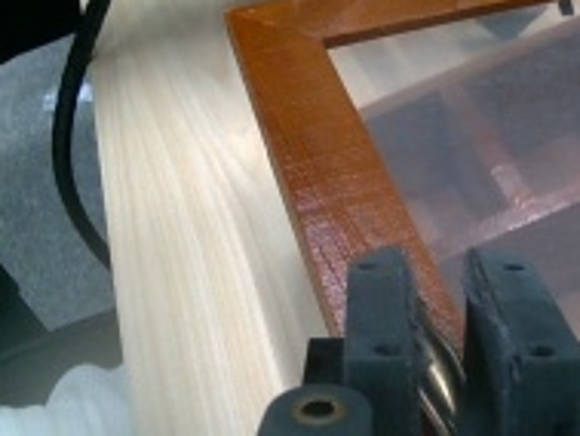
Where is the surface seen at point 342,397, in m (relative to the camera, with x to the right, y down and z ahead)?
(0.006, 0.020, 0.072)

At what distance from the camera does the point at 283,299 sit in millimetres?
257

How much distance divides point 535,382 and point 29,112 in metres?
1.708

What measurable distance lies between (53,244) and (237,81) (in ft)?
3.583

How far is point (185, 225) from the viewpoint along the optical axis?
0.298m

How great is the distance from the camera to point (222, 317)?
26.1 cm

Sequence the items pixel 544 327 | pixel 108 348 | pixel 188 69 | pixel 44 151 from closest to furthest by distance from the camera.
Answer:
pixel 544 327, pixel 188 69, pixel 108 348, pixel 44 151

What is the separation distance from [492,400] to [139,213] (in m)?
0.251

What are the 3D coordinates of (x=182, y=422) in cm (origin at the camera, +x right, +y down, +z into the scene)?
(-3.7, 7.3, 23.9)

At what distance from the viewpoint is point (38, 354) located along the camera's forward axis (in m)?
0.467

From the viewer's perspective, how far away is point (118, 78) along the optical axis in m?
0.383

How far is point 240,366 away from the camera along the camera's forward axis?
245 mm

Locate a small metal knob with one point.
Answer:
(434, 388)

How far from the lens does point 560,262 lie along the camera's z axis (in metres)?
0.168

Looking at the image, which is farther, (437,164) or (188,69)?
(188,69)

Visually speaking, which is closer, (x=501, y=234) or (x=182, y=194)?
(x=501, y=234)

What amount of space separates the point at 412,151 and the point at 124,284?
14.9 cm

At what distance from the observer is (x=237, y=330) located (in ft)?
0.838
